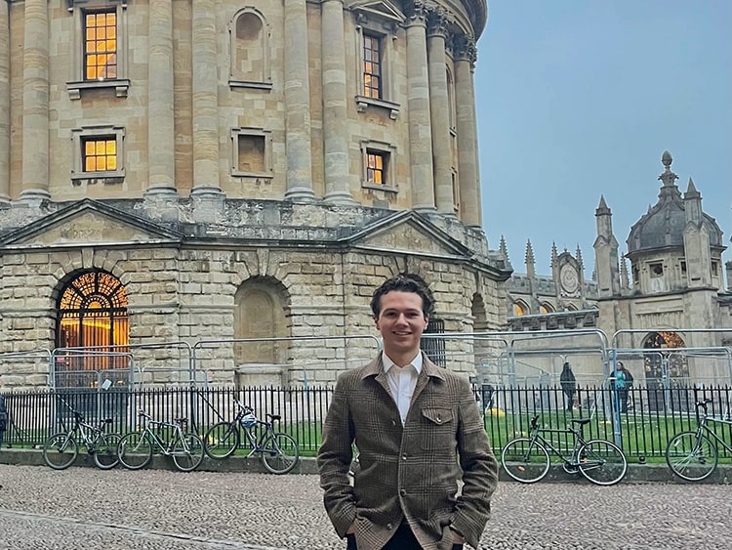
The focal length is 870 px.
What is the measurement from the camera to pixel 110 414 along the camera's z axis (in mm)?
19250

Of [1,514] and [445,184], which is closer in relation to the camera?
[1,514]

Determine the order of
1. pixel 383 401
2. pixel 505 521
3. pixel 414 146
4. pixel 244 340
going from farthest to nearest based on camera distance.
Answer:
pixel 414 146 > pixel 244 340 > pixel 505 521 > pixel 383 401

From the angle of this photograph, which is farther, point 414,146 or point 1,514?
point 414,146

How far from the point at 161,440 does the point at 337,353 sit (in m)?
12.0

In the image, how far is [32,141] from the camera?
31.2 metres

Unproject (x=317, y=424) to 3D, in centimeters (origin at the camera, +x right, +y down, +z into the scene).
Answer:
(-112, 346, 2022)

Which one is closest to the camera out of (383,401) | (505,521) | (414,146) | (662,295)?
(383,401)

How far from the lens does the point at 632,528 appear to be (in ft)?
35.8

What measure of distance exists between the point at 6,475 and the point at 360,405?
49.5 ft

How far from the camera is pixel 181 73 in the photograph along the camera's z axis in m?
31.9

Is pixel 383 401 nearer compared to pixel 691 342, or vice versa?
pixel 383 401

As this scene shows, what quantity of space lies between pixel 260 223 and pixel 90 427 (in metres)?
13.1

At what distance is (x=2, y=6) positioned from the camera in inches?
1270

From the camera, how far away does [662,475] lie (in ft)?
49.8

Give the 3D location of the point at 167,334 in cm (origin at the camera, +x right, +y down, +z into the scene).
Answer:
(-646, 194, 2842)

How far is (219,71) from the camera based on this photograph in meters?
32.1

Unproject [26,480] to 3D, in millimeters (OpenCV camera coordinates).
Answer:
(-6442, 3893, 16594)

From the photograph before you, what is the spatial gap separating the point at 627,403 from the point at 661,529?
6678 mm

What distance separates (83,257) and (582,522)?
876 inches

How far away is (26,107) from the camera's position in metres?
31.4

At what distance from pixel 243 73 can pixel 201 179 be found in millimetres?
4796

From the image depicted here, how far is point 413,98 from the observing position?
35656 mm
